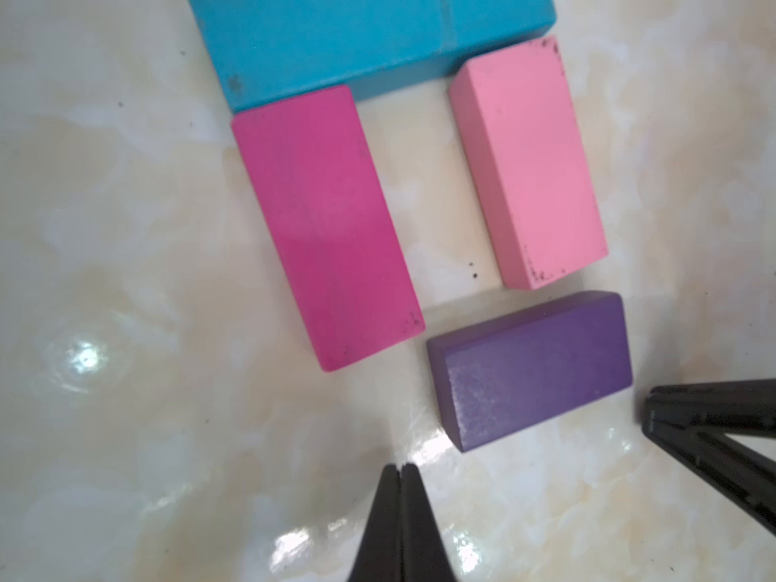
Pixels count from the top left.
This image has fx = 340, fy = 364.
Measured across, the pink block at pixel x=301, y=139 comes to 2.8 centimeters.
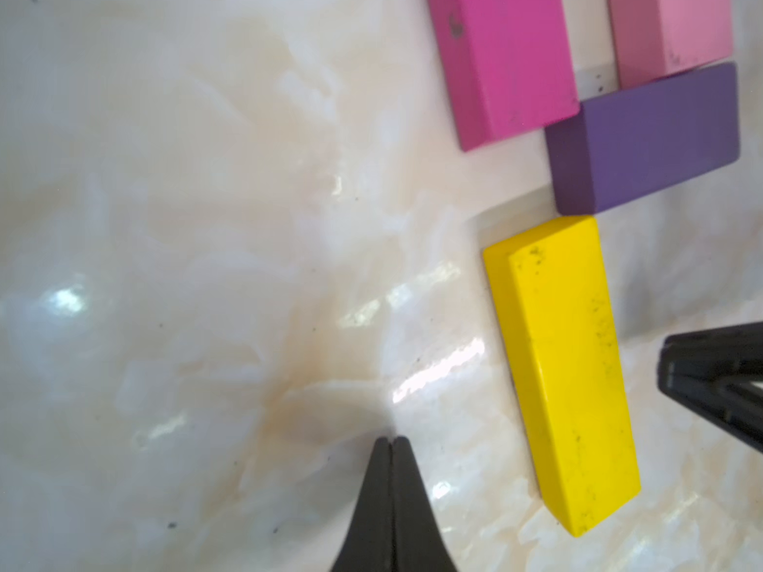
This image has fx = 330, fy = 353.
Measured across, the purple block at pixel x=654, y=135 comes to 2.9 centimeters.
